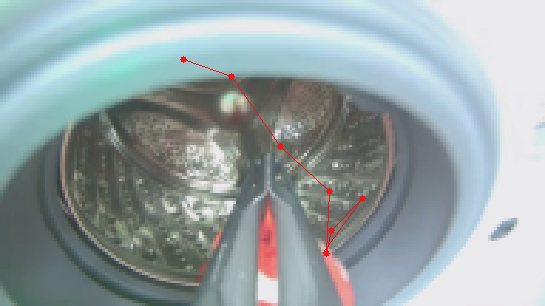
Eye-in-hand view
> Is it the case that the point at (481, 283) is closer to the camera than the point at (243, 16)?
no
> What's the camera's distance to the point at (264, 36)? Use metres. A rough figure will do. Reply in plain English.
About 0.07 m from the camera.
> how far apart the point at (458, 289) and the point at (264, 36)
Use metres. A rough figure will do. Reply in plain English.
It comes to 0.30 m.
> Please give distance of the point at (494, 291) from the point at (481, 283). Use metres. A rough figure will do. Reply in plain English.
0.02 m
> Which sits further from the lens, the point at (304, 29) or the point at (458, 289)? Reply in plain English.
Farther: the point at (458, 289)
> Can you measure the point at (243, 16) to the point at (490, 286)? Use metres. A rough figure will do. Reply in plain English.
~0.33 m
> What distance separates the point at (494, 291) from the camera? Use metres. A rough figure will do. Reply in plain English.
Approximately 0.20 m.
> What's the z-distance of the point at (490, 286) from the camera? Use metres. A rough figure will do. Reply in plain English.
Roughly 0.20 m.
